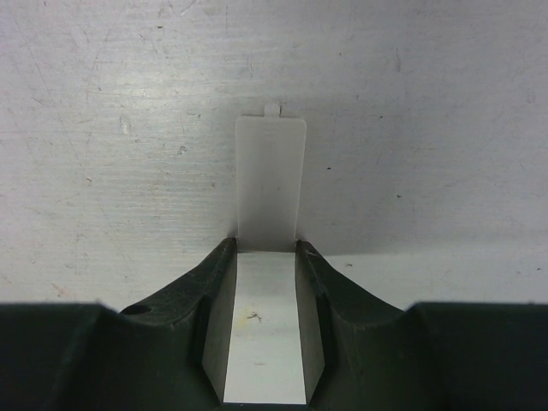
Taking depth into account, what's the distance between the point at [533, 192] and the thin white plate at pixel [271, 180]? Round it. 10 centimetres
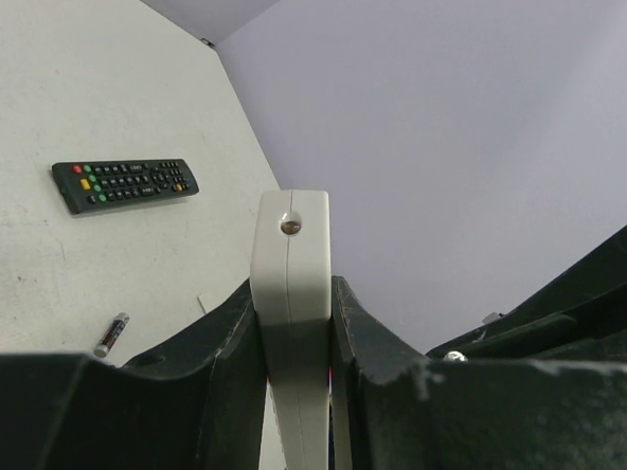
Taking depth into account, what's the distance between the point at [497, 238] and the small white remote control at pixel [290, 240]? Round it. 77 centimetres
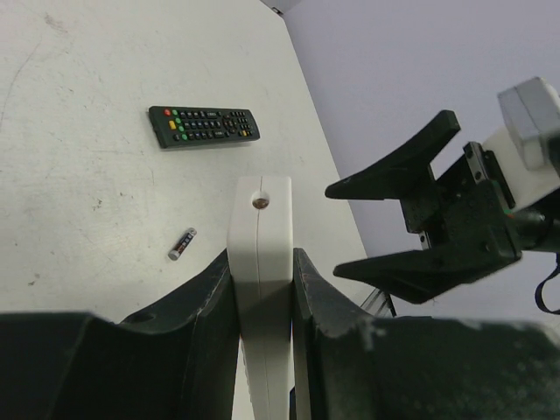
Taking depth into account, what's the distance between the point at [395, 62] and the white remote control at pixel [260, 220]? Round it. 79 centimetres
